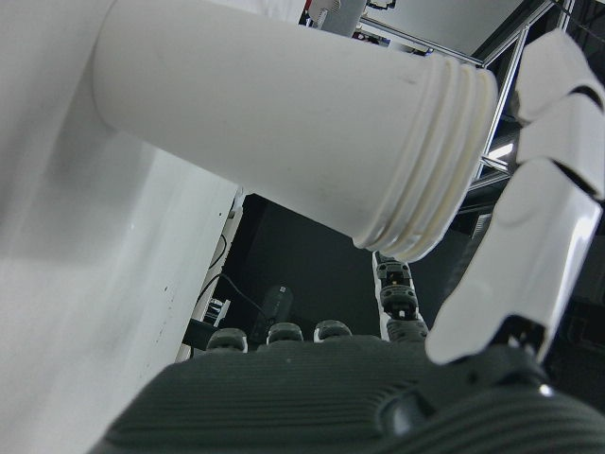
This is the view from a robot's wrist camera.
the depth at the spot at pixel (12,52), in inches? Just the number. 4.3
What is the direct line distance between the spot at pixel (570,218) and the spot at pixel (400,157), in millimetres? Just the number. 56
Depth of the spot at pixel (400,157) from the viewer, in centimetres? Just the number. 12.4
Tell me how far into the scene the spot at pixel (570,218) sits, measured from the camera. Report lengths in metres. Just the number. 0.074
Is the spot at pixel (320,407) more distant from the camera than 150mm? No
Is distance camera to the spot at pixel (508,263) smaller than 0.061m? No
